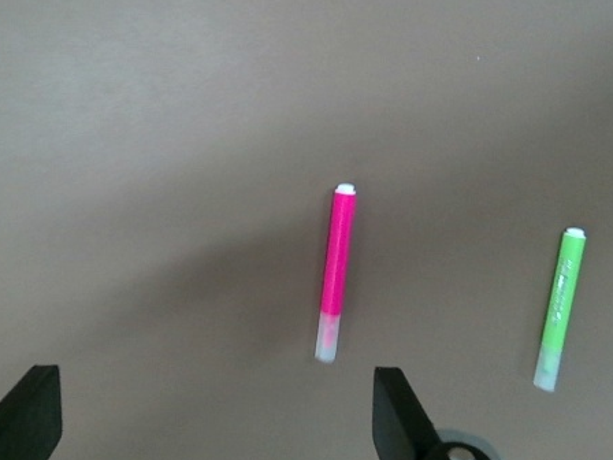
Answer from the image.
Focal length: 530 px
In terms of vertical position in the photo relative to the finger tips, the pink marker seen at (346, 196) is further up.
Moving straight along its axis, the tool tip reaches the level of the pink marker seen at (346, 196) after 22.3cm.
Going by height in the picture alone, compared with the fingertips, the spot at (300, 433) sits lower.
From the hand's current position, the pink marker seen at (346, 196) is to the right.
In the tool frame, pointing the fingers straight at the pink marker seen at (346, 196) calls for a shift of 7.9cm right and 3.0cm up.
